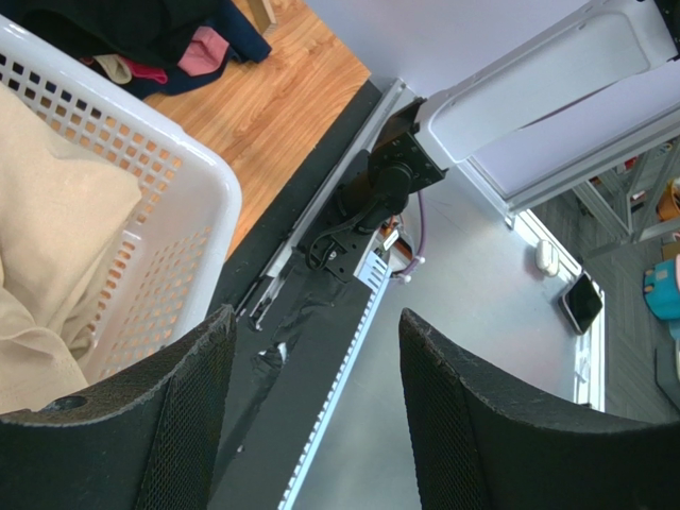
hey which is further back, the basket near (215, 191) or the point at (421, 215)
Answer:
The point at (421, 215).
hey which is further back, the point at (84, 120) or the point at (377, 91)
Answer:
The point at (377, 91).
hey which is further back, the point at (606, 206) or the point at (326, 176)
Answer:
The point at (606, 206).
